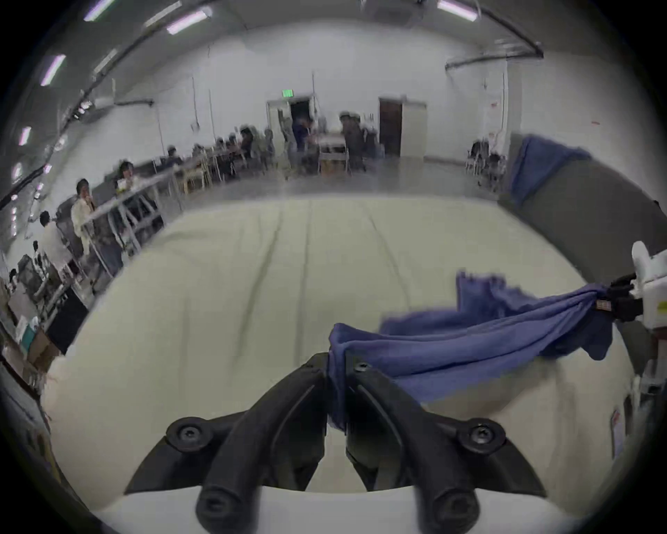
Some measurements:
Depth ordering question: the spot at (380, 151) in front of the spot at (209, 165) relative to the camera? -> no
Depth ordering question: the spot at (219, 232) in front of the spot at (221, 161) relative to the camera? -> yes
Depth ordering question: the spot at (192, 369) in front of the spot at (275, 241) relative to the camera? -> yes
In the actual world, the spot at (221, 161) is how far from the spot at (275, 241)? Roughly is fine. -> 15 feet
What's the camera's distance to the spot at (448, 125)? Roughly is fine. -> 16 feet
